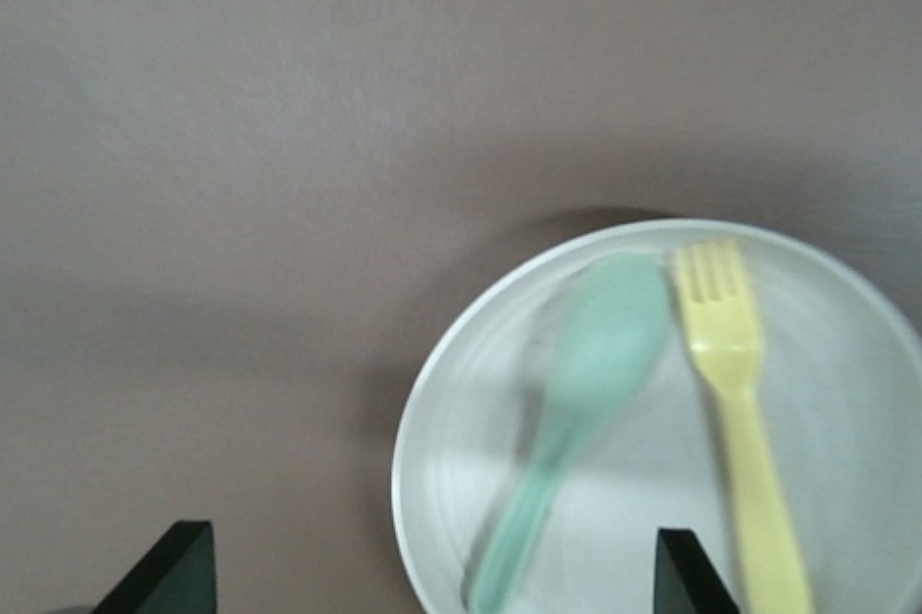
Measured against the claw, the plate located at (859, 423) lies right.
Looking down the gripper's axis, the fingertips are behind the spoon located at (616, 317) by 10.7 cm.
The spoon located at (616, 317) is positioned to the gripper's right.
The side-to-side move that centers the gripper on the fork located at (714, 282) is 9.5 cm right.
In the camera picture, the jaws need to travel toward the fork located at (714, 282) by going up.
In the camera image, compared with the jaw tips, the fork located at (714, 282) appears higher.
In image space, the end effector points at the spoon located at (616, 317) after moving up.
